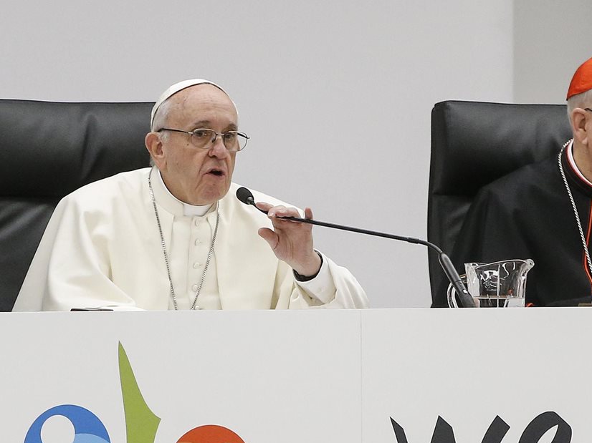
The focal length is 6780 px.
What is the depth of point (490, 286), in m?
11.980
